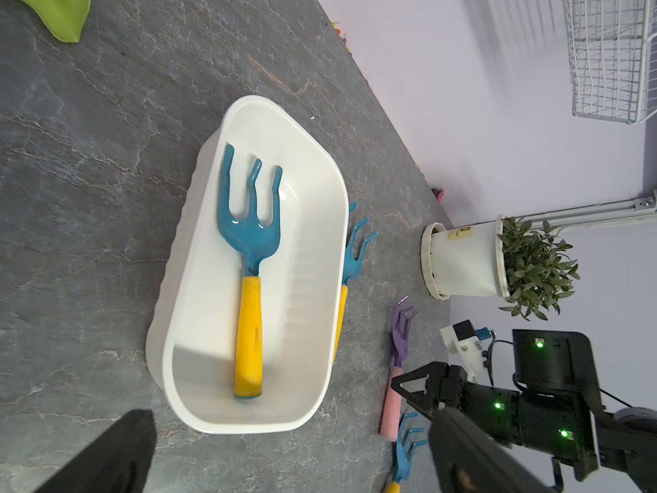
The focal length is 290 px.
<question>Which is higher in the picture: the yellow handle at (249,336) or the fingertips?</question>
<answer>the yellow handle at (249,336)</answer>
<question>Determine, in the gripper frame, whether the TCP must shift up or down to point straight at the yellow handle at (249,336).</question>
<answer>down</answer>
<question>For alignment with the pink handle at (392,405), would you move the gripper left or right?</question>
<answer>right</answer>
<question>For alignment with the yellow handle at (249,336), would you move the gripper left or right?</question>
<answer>left</answer>
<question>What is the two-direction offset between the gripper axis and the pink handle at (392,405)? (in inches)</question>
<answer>6.3 in right, then 11.9 in down</answer>
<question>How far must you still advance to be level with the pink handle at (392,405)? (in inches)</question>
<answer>9.6 in</answer>
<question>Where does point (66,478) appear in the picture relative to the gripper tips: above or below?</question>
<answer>below</answer>
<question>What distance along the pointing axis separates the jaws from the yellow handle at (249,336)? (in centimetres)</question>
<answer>14.5 cm</answer>
